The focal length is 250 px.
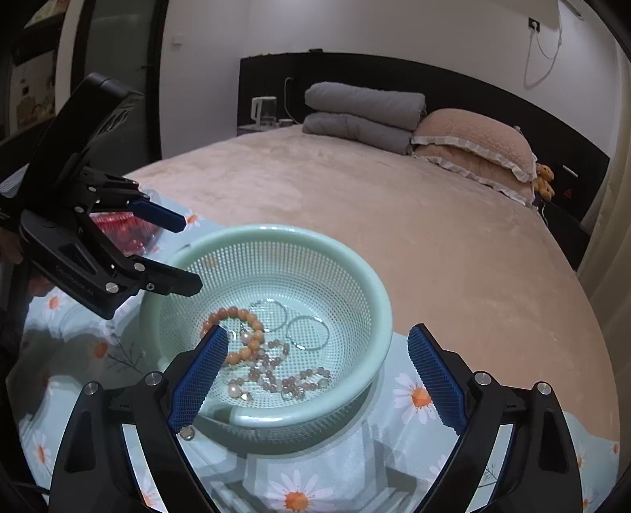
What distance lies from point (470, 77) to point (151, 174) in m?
1.708

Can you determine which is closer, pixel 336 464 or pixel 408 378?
pixel 336 464

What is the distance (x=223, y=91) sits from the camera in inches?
69.38

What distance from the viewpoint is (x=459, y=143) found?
37.92 inches

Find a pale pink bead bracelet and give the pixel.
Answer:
(291, 382)

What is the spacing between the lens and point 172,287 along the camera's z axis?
138 millimetres

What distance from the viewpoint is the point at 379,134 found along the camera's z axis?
3.660 feet

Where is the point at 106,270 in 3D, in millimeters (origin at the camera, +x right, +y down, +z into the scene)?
(-108, 7, 96)

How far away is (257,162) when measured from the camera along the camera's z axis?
0.716 meters

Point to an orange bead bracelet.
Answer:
[251, 315]

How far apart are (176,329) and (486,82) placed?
5.835 ft

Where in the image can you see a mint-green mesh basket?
[380, 299]

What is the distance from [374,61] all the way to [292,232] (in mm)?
1655

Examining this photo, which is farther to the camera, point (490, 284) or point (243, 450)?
point (490, 284)

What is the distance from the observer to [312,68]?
1476 mm

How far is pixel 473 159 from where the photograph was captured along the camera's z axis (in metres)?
0.970

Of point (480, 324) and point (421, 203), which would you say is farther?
point (421, 203)

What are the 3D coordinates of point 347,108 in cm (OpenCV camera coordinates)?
(16.5, -76.9, 113.0)

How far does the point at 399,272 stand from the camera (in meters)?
0.351

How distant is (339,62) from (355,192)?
1449 mm
